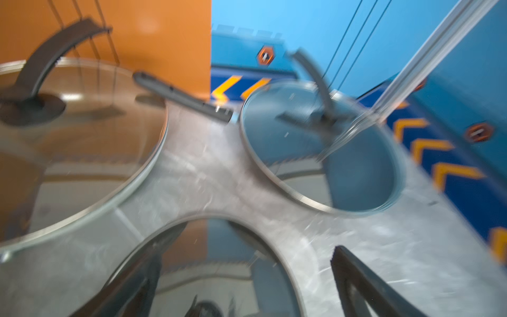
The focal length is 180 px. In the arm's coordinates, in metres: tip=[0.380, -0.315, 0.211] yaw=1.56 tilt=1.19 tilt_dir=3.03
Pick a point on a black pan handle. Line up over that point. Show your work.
Black pan handle: at (146, 80)
Where the gripper would land: (216, 292)
Error right in the picture ≈ -0.147 m
Error up in the picture ≈ 0.245 m
Picture right, in the arm's axes = (cos(yaw), sin(yaw)) = (cos(1.56), sin(1.56)) = (0.011, 1.000)
Picture up, in the arm's axes = (-sin(yaw), cos(yaw)) = (-1.000, 0.011)
Move = error right × picture right + error up × picture up = -0.147 × (0.011, 1.000) + 0.245 × (-1.000, 0.011) = (-0.247, -0.144) m
Target = tip + move = (0.380, -0.315) + (-0.247, -0.144) = (0.133, -0.459) m
Length of the move = √((-0.247)² + (-0.144)²) = 0.286 m
Already lined up (within 0.02 m)? 0.286 ≥ 0.02, so no
